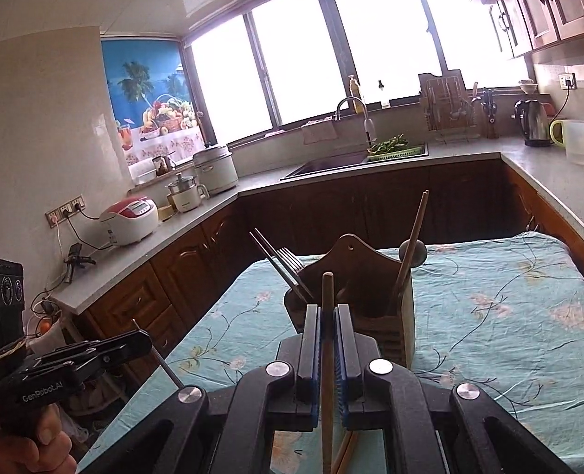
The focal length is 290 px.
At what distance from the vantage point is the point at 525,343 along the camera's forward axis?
0.904ft

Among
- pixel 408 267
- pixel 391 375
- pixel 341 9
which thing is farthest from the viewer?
pixel 341 9

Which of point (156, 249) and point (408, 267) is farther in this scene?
point (156, 249)

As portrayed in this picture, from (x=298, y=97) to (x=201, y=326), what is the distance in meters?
1.90

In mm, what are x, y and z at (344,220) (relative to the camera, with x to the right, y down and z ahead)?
(270, -86, 1460)

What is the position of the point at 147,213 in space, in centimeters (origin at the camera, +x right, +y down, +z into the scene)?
(-73.3, -11.8, 131.4)

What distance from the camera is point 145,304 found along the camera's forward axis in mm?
1077

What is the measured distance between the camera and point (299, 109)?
2036 millimetres

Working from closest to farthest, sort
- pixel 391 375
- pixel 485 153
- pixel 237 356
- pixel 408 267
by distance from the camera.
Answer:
pixel 391 375, pixel 408 267, pixel 237 356, pixel 485 153

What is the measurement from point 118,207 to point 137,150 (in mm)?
723

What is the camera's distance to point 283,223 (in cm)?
162.1

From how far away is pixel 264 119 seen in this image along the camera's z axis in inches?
85.76

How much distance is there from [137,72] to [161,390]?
220.3 cm

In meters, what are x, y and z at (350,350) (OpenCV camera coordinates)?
(0.019, 0.037, 0.087)

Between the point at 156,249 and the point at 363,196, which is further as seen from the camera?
the point at 363,196

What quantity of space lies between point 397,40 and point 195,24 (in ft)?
5.71

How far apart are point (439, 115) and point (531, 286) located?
4.205ft

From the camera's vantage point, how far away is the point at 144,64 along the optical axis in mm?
1737

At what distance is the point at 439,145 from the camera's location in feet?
4.38

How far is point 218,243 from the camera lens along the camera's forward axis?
150.4 cm

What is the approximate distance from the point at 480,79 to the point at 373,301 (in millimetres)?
1907

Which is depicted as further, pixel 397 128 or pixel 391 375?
pixel 397 128

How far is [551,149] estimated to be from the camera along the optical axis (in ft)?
2.70
